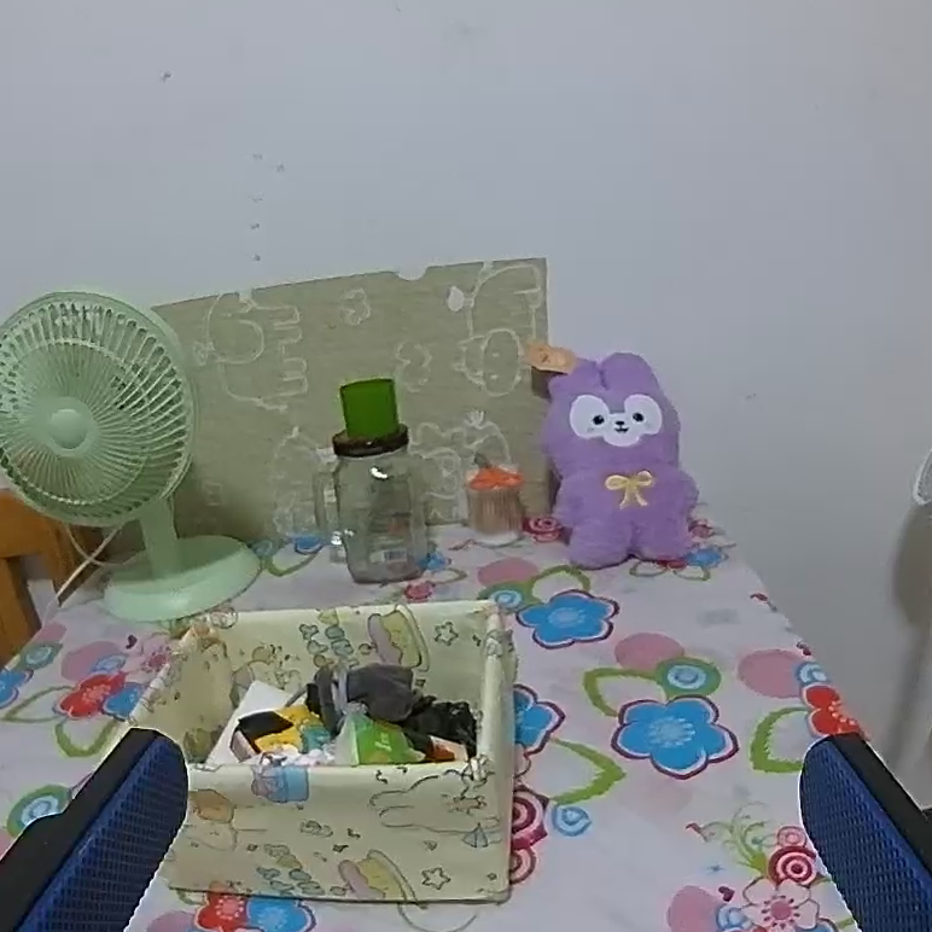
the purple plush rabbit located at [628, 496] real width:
11.8 centimetres
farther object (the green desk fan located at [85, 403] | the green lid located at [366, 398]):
The green lid
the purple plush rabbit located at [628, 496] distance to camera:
67.8 centimetres
